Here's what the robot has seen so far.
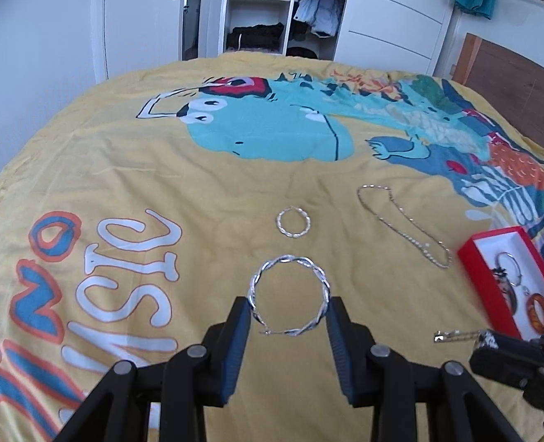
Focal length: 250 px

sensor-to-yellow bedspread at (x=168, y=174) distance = 13.5 inches
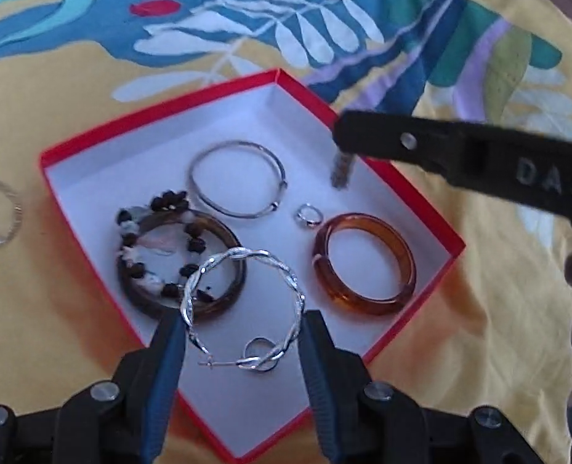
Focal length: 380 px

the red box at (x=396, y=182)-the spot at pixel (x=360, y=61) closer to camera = the red box at (x=396, y=182)
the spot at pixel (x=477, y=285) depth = 10.3 inches
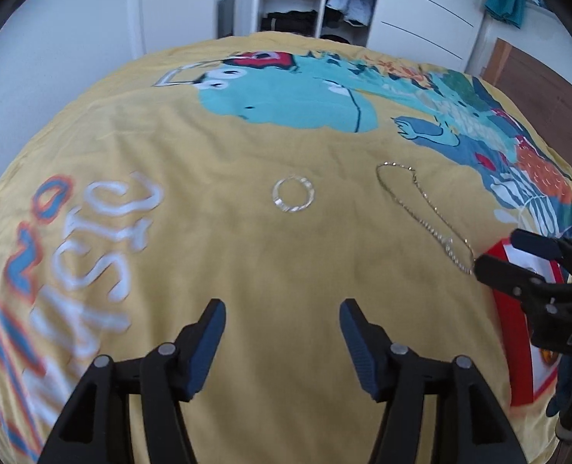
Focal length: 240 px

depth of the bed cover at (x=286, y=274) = 7.5 inches
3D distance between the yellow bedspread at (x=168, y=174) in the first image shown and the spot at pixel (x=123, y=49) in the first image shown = 61.0 inches
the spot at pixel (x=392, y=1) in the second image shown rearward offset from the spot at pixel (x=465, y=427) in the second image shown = 15.8 inches
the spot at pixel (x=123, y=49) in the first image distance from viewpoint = 45.0 inches
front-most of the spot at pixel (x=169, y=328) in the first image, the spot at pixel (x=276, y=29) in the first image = the spot at pixel (x=169, y=328) in the first image
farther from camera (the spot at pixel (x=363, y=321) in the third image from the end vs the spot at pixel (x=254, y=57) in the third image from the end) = the spot at pixel (x=254, y=57) in the third image from the end
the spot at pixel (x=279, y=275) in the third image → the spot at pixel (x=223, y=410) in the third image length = 4.5 inches
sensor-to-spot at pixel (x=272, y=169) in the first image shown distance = 14.8 inches
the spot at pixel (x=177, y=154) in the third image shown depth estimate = 10.0 inches
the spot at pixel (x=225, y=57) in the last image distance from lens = 20.9 inches
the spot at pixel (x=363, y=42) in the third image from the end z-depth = 45.9 inches
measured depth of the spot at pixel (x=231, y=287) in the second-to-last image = 8.6 inches
